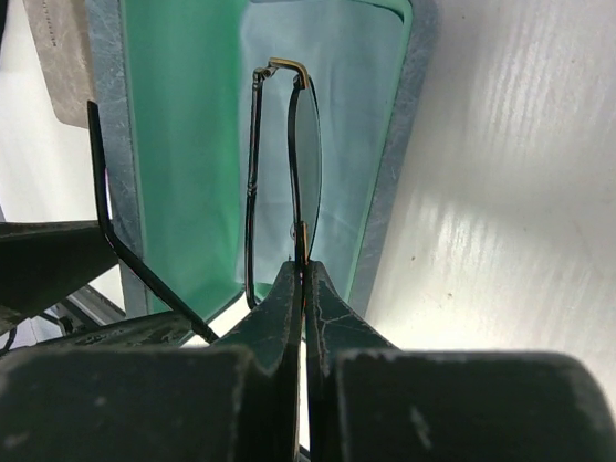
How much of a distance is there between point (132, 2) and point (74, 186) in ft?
1.106

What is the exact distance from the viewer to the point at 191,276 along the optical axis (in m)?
0.193

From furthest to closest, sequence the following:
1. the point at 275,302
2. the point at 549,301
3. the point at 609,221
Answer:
the point at 549,301
the point at 609,221
the point at 275,302

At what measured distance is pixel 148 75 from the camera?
0.128 m

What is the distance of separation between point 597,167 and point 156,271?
153 millimetres

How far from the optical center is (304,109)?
0.461ft

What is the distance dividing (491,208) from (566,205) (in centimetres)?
2.4

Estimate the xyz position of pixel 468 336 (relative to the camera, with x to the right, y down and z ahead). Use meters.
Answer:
(0.065, 0.043, 0.176)

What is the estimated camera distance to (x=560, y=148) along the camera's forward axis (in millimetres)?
129

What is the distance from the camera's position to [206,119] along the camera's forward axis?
0.540 feet

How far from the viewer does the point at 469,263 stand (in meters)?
0.164

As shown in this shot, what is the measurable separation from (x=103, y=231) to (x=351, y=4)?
118 millimetres

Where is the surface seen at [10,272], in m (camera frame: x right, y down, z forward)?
(-0.111, 0.015, 0.160)

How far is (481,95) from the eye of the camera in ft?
0.455

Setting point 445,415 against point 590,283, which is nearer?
point 445,415

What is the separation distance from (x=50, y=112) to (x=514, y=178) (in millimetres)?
391

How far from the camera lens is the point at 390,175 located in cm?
16.2

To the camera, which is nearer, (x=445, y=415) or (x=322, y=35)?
(x=445, y=415)

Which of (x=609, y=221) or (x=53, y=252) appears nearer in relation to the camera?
(x=609, y=221)

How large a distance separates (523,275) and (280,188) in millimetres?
95

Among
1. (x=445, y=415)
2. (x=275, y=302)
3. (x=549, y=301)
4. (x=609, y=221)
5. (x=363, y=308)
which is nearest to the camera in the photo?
(x=445, y=415)

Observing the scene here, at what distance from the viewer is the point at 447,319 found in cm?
18.0

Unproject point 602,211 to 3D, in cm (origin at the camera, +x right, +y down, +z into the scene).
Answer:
(8.9, -0.6, 12.8)
